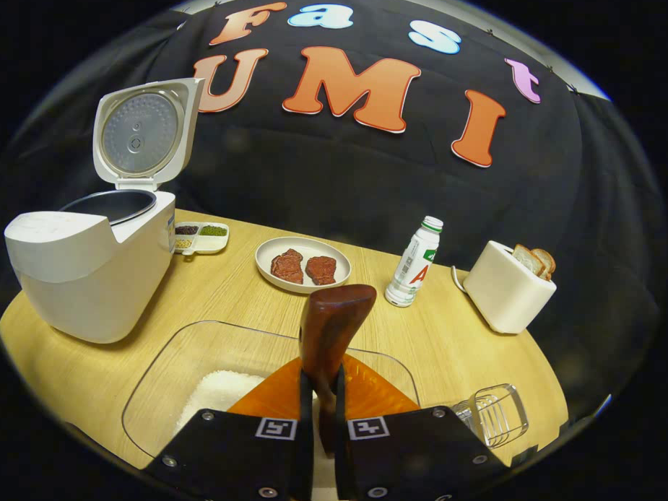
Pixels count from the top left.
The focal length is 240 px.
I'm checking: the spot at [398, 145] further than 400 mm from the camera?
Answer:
Yes
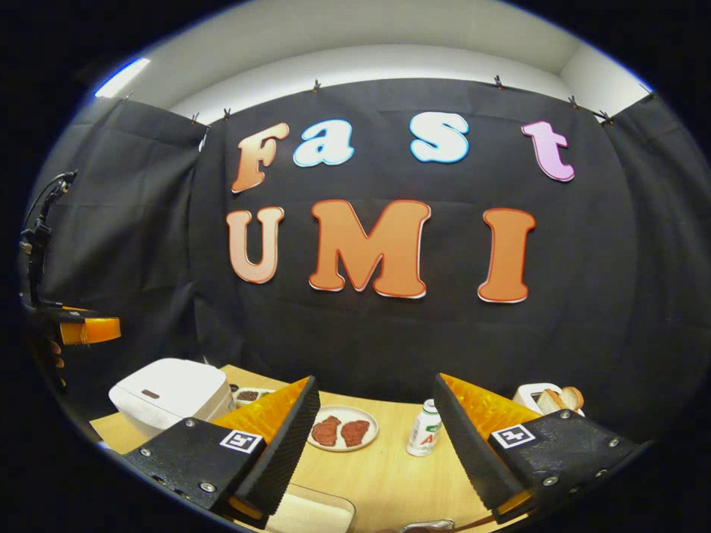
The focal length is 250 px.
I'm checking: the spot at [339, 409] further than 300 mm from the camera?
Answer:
Yes
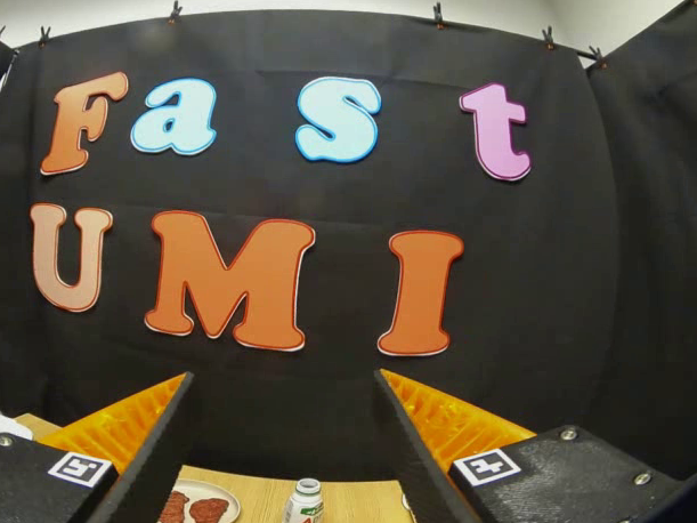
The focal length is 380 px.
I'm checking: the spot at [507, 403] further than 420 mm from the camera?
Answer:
Yes
